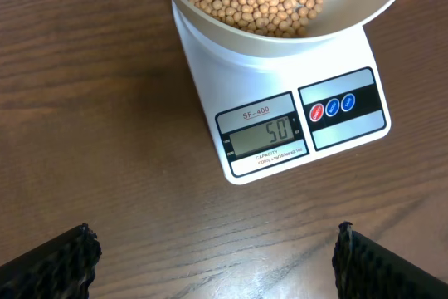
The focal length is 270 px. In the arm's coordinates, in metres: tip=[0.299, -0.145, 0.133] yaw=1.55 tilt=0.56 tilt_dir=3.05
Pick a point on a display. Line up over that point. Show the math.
Display: at (270, 133)
Going straight down, the gripper lands at: (209, 205)
Error right in the picture ≈ 0.050 m
Error up in the picture ≈ 0.061 m
Picture right, in the arm's axes = (cos(yaw), sin(yaw)) = (cos(1.55), sin(1.55)) = (0.021, 1.000)
Picture up, in the arm's axes = (-sin(yaw), cos(yaw)) = (-1.000, 0.021)
Move = error right · picture right + error up · picture up = 0.050 · (0.021, 1.000) + 0.061 · (-1.000, 0.021) = (-0.060, 0.051) m
New position = tip + move = (0.299, -0.145) + (-0.060, 0.051) = (0.239, -0.094) m
Distance to move = √((-0.060)² + 0.051²) = 0.079 m
Lined up before moving (within 0.02 m)? 0.079 ≥ 0.02, so no
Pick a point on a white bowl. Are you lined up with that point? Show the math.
White bowl: at (252, 42)
Going straight down, the gripper lands at: (209, 205)
Error right in the picture ≈ 0.021 m
Error up in the picture ≈ 0.099 m
Picture right, in the arm's axes = (cos(yaw), sin(yaw)) = (cos(1.55), sin(1.55)) = (0.021, 1.000)
Picture up, in the arm's axes = (-sin(yaw), cos(yaw)) = (-1.000, 0.021)
Move = error right · picture right + error up · picture up = 0.021 · (0.021, 1.000) + 0.099 · (-1.000, 0.021) = (-0.099, 0.023) m
New position = tip + move = (0.299, -0.145) + (-0.099, 0.023) = (0.200, -0.122) m
Distance to move = √((-0.099)² + 0.023²) = 0.102 m
Lined up (within 0.02 m)? 0.102 ≥ 0.02, so no
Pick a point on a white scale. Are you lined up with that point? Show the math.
White scale: at (294, 107)
Going straight down, the gripper lands at: (209, 205)
Error right in the picture ≈ 0.069 m
Error up in the picture ≈ 0.082 m
Picture right, in the arm's axes = (cos(yaw), sin(yaw)) = (cos(1.55), sin(1.55)) = (0.021, 1.000)
Picture up, in the arm's axes = (-sin(yaw), cos(yaw)) = (-1.000, 0.021)
Move = error right · picture right + error up · picture up = 0.069 · (0.021, 1.000) + 0.082 · (-1.000, 0.021) = (-0.081, 0.071) m
New position = tip + move = (0.299, -0.145) + (-0.081, 0.071) = (0.218, -0.074) m
Distance to move = √((-0.081)² + 0.071²) = 0.108 m
Lined up (within 0.02 m)? 0.108 ≥ 0.02, so no
